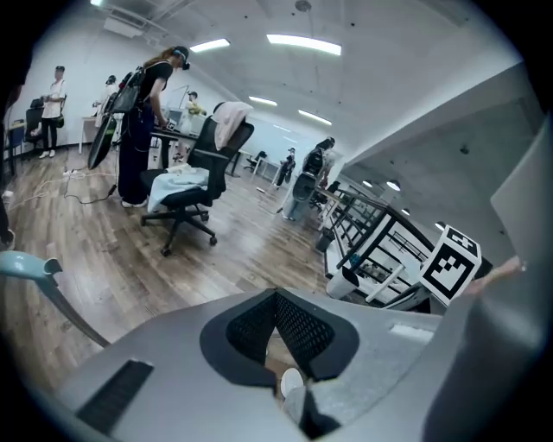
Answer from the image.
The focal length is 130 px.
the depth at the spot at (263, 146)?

526 centimeters.

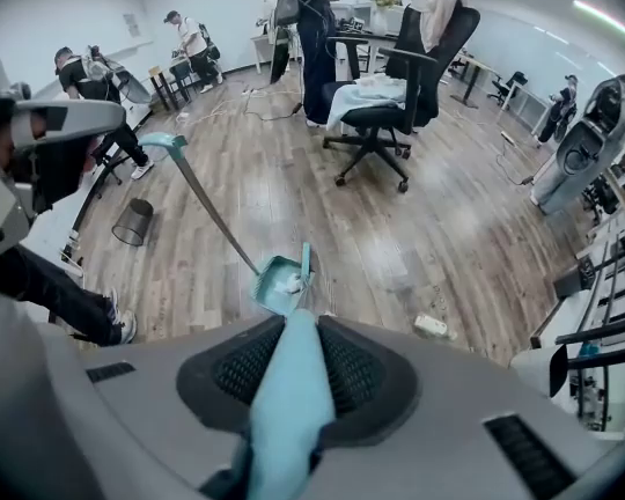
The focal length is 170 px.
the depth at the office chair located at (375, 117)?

62 centimeters.

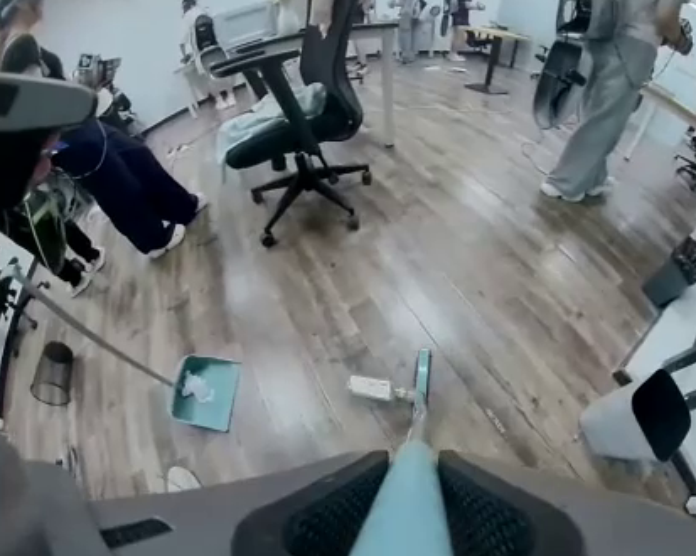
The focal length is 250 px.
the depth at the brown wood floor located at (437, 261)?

100 centimeters.

